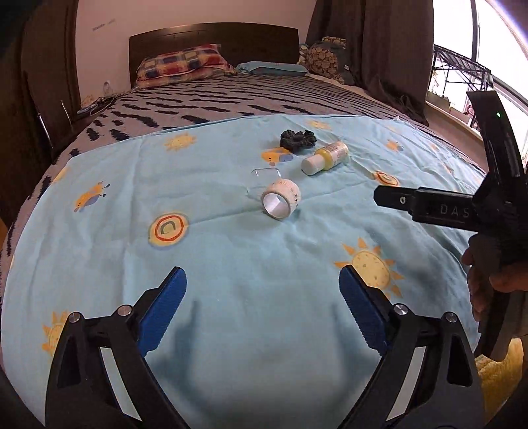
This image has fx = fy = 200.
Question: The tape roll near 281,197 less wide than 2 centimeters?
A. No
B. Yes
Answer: A. No

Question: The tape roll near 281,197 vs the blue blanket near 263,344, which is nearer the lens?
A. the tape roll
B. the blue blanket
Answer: B. the blue blanket

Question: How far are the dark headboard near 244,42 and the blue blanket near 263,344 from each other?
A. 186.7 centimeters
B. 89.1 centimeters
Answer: A. 186.7 centimeters

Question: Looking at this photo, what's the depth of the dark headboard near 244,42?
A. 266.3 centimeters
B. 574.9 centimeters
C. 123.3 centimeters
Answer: C. 123.3 centimeters

